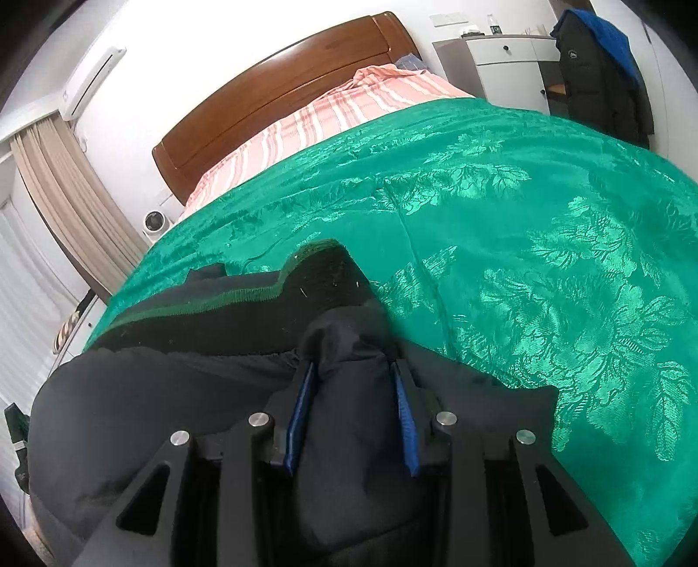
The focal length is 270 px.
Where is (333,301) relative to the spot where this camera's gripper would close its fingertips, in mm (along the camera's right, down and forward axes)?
(-11, -35, 3)

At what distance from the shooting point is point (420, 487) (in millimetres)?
60

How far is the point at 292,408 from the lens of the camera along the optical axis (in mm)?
83

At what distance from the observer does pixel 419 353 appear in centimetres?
12.3

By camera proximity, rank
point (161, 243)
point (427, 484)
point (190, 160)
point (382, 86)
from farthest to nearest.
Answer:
1. point (190, 160)
2. point (382, 86)
3. point (161, 243)
4. point (427, 484)

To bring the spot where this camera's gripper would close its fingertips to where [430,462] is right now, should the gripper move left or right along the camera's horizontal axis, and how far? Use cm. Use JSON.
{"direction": "right", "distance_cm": 1.9}

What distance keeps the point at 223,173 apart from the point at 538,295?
4.690 ft

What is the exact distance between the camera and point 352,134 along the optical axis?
0.63 m

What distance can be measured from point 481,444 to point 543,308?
0.09 m

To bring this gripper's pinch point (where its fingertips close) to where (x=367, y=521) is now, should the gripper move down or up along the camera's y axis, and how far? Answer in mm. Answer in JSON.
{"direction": "down", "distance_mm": 20}

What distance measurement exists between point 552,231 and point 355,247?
0.16 meters

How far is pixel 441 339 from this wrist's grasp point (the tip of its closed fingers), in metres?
0.05

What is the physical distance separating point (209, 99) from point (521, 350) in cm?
189.8

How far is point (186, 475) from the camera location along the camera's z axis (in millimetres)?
49

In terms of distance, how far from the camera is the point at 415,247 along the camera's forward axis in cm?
18.9

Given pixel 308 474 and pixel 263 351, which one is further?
pixel 263 351

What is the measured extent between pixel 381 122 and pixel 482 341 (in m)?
0.70

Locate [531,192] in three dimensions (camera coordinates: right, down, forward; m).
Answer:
(0.131, -0.078, 0.154)

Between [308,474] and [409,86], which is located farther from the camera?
[409,86]

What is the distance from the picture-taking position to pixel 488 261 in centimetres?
14.5

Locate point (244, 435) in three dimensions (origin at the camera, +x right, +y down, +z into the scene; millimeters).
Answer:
(-32, 40, 66)

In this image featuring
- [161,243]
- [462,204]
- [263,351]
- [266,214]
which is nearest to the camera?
[263,351]

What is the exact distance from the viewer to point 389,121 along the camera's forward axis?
587 millimetres

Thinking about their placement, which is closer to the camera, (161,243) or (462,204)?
(462,204)

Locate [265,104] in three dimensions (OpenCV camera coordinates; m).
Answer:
(-0.507, -1.108, 1.172)

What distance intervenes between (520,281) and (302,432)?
12.9cm

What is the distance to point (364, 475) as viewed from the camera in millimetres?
63
